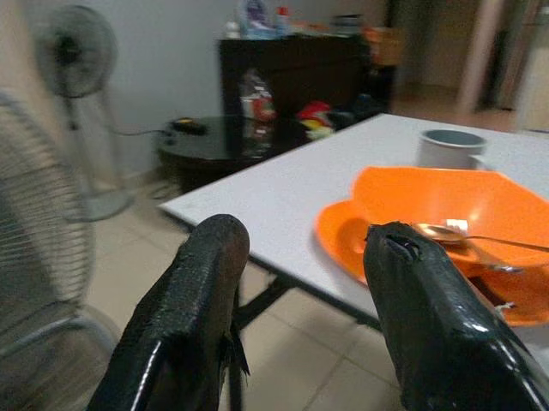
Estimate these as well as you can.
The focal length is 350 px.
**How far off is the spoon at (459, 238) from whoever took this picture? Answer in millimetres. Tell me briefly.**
Somewhere near 353mm.

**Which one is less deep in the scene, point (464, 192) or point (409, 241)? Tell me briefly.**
Closer: point (409, 241)

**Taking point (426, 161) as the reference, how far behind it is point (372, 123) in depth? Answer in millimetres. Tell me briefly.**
That's about 357mm.

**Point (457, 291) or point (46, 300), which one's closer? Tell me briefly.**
Point (457, 291) is nearer the lens.

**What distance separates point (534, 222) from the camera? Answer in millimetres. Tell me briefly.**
It's roughly 334mm from the lens.

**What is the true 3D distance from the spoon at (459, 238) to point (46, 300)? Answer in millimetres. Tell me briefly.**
My estimate is 619mm.

